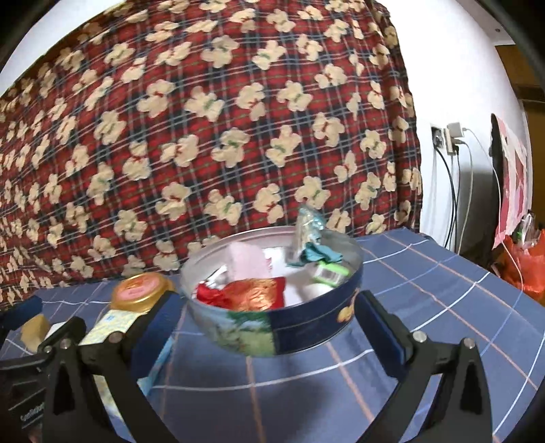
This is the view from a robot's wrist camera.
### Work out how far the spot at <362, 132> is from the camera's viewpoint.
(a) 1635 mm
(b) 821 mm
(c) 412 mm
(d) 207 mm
c

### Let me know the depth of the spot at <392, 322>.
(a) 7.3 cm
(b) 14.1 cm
a

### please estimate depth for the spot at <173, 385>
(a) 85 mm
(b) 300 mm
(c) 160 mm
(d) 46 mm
c

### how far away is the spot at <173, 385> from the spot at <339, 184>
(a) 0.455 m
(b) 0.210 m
a

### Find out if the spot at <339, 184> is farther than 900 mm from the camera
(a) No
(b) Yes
a

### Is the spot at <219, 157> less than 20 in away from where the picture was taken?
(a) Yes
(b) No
a

